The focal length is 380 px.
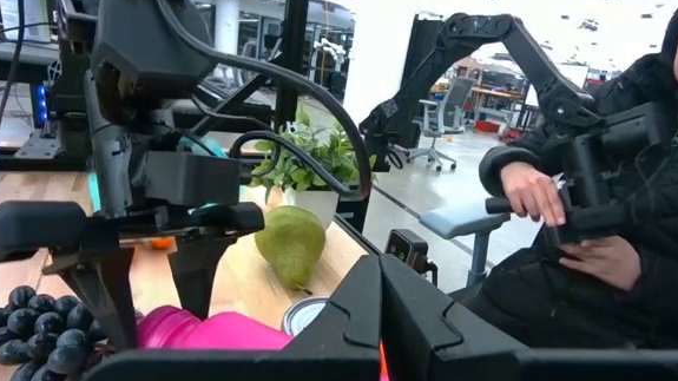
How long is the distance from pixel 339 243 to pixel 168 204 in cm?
29.7

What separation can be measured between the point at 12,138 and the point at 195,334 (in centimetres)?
66.9

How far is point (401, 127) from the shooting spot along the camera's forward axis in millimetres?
893

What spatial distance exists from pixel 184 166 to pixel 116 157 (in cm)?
5.7

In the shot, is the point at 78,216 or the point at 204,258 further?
the point at 204,258

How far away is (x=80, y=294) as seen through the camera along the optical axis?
239 millimetres

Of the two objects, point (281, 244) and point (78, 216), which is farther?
point (281, 244)

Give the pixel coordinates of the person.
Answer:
(624, 209)

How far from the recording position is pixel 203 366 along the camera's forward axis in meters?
0.034

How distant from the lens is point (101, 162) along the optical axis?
0.252m

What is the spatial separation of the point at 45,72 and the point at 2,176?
40.4cm

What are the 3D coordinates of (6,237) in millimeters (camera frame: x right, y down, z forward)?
(-164, 23, 188)

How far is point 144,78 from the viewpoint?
224 millimetres

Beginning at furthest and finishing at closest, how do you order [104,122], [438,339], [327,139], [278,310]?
[327,139], [278,310], [104,122], [438,339]

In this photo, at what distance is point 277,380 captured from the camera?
0.035m

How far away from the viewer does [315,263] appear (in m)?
0.465

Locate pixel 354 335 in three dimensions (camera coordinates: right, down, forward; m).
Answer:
(0.002, 0.023, 0.061)

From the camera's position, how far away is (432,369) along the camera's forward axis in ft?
0.196
